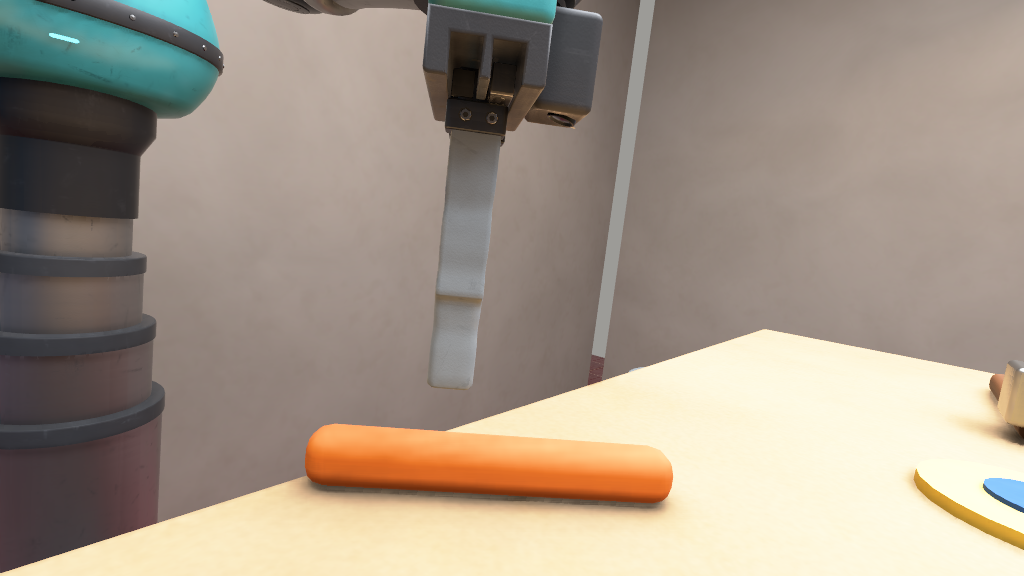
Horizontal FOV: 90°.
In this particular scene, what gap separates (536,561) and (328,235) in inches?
50.00

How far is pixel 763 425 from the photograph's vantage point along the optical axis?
40.4cm

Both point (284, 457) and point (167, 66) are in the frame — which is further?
point (284, 457)

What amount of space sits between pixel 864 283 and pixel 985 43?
2.699 ft

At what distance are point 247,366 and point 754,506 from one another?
4.053 ft

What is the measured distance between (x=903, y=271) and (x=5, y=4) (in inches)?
87.05

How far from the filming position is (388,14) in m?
1.38

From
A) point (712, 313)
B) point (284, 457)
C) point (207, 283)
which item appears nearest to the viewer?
point (207, 283)

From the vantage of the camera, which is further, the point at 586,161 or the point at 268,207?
the point at 586,161

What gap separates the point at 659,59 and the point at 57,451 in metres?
2.42

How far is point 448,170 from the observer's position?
0.19 metres

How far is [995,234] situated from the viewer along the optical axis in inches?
63.77

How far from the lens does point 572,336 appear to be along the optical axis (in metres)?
2.41

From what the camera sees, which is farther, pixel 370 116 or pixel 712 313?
pixel 712 313

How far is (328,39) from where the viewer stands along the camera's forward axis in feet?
4.14

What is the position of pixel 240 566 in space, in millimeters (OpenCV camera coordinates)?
(-96, 98, 181)

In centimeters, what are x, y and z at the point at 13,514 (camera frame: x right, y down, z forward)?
(-41.8, 19.0, 43.1)

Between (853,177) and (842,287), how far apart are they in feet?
1.30

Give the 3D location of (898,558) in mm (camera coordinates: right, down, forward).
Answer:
(178, 124, 236)

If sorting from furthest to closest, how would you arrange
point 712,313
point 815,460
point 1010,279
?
point 712,313 > point 1010,279 > point 815,460

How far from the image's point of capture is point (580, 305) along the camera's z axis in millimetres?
2421

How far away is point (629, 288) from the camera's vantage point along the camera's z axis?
7.870 ft

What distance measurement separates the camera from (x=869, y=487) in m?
0.31
